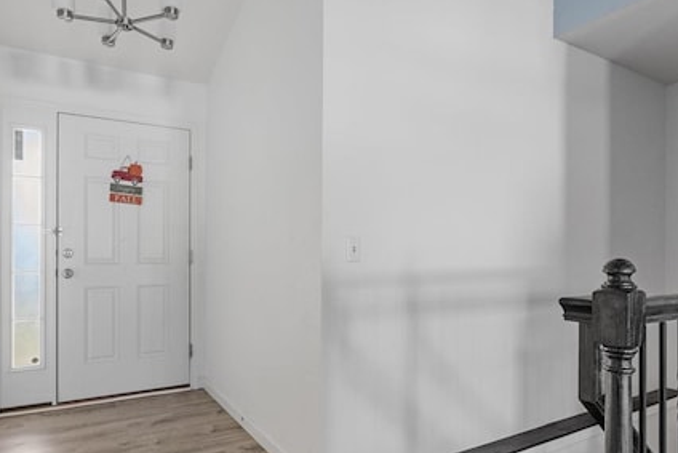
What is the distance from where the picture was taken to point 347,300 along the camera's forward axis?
6.90 ft

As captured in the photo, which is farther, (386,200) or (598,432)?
(598,432)

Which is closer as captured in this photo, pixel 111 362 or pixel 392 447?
pixel 392 447

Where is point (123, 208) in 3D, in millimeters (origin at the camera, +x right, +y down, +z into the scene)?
(-1621, -129, 3346)

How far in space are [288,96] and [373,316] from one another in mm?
1180

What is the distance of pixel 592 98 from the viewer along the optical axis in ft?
10.8

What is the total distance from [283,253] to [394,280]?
23.0 inches

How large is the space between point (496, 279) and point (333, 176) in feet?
3.93

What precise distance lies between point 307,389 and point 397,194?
3.38 ft

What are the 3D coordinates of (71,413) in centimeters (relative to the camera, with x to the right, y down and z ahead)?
(-180, 126, 291)

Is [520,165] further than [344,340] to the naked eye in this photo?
Yes

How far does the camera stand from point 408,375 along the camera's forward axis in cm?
228

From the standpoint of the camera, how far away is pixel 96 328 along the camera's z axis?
3.20 meters

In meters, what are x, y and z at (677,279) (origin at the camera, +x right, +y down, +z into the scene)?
(2.64, 0.42, 3.82)

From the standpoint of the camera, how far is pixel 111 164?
3.31 meters

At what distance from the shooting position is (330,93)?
2.10 m

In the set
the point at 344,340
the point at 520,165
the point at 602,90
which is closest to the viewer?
the point at 344,340

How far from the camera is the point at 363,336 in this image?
2145 mm

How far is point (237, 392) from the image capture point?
2.91 metres

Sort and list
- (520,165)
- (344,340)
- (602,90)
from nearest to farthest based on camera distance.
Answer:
(344,340), (520,165), (602,90)

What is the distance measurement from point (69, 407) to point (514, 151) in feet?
11.0

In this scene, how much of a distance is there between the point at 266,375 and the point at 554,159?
2200 millimetres

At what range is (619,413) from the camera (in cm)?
109
